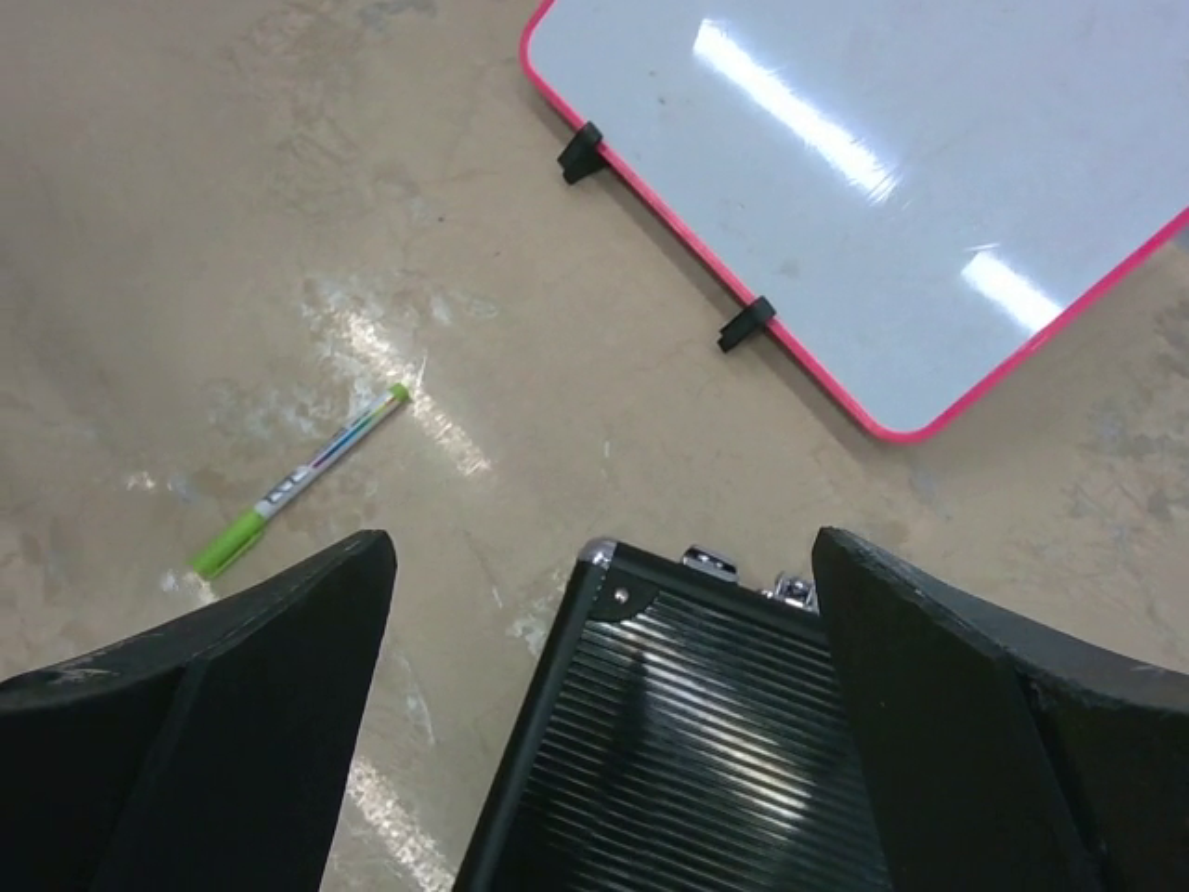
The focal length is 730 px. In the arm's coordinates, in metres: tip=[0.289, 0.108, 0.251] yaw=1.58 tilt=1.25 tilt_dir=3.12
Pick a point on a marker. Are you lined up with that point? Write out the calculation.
Marker: pixel (225, 549)
Going straight down, the gripper lands at: (578, 647)
Error right in the picture ~ -0.179 m
Error up in the picture ~ 0.054 m
Picture right, in the arm's axes = (cos(yaw), sin(yaw)) = (cos(1.58), sin(1.58)) = (-0.009, 1.000)
Picture up, in the arm's axes = (-sin(yaw), cos(yaw)) = (-1.000, -0.009)
Move = error right * picture right + error up * picture up = -0.179 * (-0.009, 1.000) + 0.054 * (-1.000, -0.009) = (-0.052, -0.179) m
Goal = tip + move = (0.289, 0.108) + (-0.052, -0.179) = (0.237, -0.071) m
Distance to move = sqrt((-0.052)**2 + (-0.179)**2) = 0.186 m
Lined up (within 0.02 m)? 0.186 >= 0.02, so no
